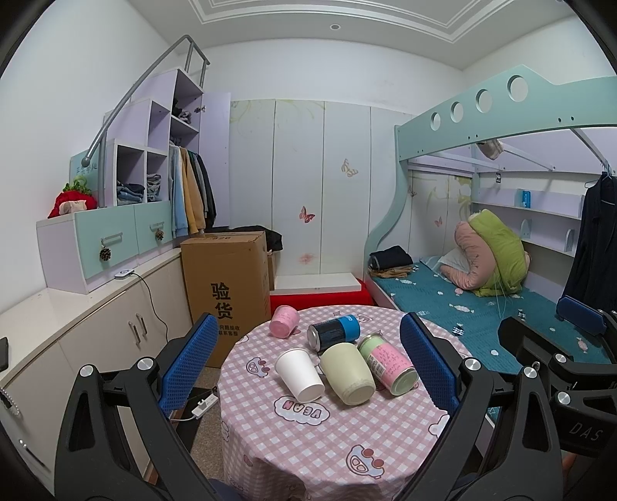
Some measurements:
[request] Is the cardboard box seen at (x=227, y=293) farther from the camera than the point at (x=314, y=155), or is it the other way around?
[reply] The point at (x=314, y=155)
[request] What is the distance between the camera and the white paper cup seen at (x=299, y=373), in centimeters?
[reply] 37.0 centimeters
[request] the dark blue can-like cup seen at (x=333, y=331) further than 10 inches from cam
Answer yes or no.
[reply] Yes
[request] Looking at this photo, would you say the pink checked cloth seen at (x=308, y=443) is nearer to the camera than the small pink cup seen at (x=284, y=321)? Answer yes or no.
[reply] Yes
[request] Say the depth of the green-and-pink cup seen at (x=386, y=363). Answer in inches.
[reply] 14.7 inches
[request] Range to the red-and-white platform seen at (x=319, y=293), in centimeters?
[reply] 165.9 centimeters
